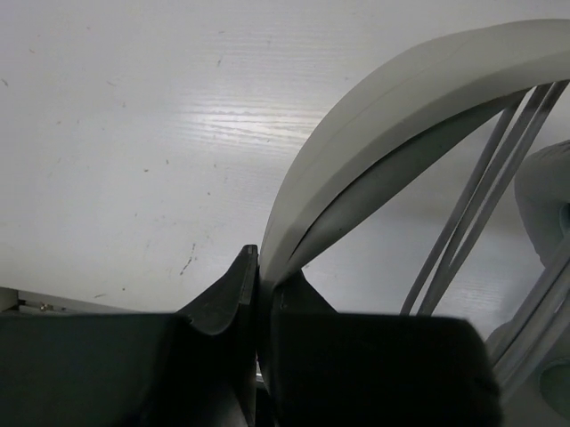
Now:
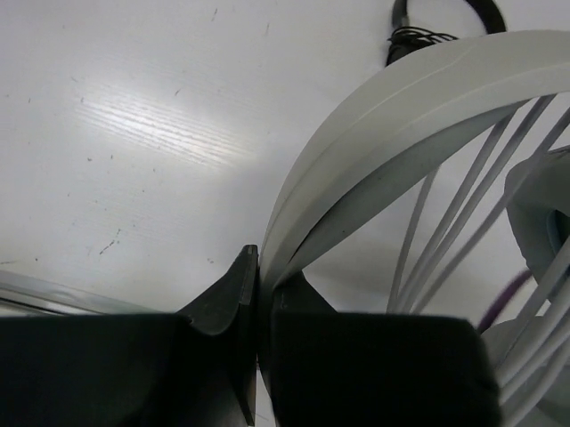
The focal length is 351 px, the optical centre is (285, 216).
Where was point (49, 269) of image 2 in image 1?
[136, 297]
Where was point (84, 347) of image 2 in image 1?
on the gripper
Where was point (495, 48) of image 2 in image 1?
moved
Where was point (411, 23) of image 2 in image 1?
out of view
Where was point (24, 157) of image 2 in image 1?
[88, 184]
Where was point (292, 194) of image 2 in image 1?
moved
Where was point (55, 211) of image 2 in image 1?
[128, 235]
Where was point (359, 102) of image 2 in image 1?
moved
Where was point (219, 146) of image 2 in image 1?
[285, 115]
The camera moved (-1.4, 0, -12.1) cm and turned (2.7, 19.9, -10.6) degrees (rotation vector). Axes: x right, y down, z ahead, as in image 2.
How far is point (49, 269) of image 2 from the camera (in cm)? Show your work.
In image 1: (136, 297)
Lens distortion: small
Without the rotation = (136, 297) rotated by (-2.7, -19.9, 10.6) degrees = (-64, 288)
Parallax in x = -64 - 49 = -113 px
Pixels from centre = -64 - 285 = -349 px
Depth = (focal length × move right - pixels from centre × move ahead) / parallax = (351 × (-1.4) - (-349) × (-12.1)) / (-113) = (-491.4 - 4222.9) / (-113) = -4714.3 / (-113) = 41.7 cm
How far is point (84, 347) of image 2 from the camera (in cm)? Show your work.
In image 1: it moves with the camera, so can't triangulate
Depth ≈ 3.2 cm
